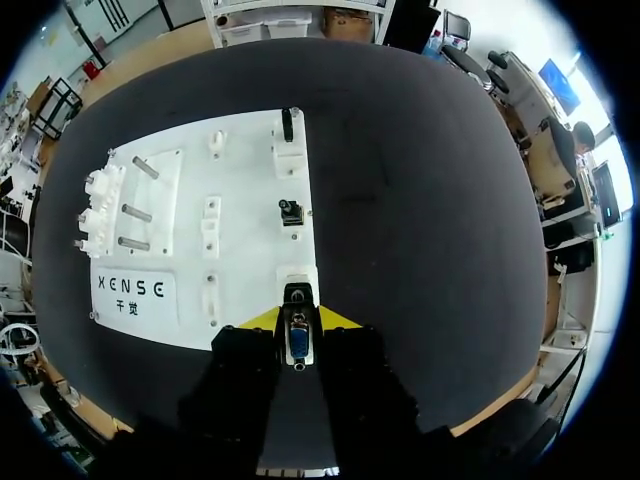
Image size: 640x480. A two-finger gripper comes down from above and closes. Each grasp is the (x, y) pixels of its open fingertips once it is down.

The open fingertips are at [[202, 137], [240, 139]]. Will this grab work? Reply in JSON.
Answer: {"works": true}

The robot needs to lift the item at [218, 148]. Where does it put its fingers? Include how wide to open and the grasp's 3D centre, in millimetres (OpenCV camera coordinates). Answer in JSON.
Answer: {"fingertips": [[204, 143], [231, 148]], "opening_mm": 35, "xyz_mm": [-97, -94, 198]}

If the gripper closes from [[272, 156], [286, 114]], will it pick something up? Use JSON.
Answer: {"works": true}

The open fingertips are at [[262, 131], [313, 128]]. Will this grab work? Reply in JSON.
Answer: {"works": true}

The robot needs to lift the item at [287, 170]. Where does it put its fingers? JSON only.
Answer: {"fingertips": [[264, 143], [312, 136]]}

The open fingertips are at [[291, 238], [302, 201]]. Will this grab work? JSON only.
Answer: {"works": true}

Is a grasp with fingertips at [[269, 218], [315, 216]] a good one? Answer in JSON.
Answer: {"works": true}

